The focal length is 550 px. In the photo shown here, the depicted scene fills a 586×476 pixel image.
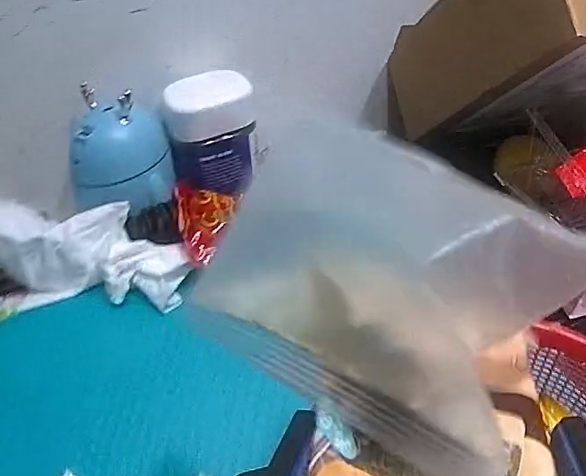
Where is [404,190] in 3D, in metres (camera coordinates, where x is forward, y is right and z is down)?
(0.098, 0.020, -0.009)

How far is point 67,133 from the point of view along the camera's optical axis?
42.8 centimetres

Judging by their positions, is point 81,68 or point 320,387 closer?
point 320,387

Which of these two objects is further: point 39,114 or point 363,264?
point 39,114

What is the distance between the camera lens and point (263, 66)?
1.502ft

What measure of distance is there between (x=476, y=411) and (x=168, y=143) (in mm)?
368

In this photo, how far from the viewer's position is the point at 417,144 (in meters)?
0.491

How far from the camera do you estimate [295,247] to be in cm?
10.6

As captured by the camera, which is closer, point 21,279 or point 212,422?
point 212,422

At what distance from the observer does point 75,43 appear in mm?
390

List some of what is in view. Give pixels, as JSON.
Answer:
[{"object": "clear bag", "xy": [384, 255]}]

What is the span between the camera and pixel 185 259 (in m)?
0.368

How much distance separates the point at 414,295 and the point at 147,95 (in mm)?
393

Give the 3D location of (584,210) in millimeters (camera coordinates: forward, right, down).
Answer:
(327, 193, -22)

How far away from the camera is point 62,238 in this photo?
1.235 ft

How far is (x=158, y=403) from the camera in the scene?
311mm

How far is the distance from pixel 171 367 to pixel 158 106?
216 mm

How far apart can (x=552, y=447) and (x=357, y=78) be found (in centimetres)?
44.2
